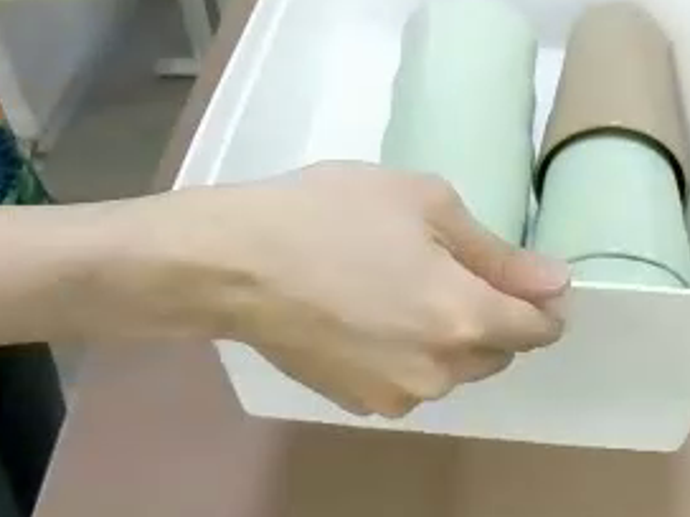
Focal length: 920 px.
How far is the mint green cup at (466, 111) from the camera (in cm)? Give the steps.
Physical size ≈ 7.9 cm
Opposite edges: (394, 98), (531, 124)
Apparent size = √((531 − 394)² + (124 − 98)²) = 139 px
Distance from the camera = focal length × physical size / apparent size = 920 × 7.9 / 139 = 52.3 cm
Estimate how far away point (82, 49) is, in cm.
242.5
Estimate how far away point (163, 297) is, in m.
0.32
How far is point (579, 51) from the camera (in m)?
0.54
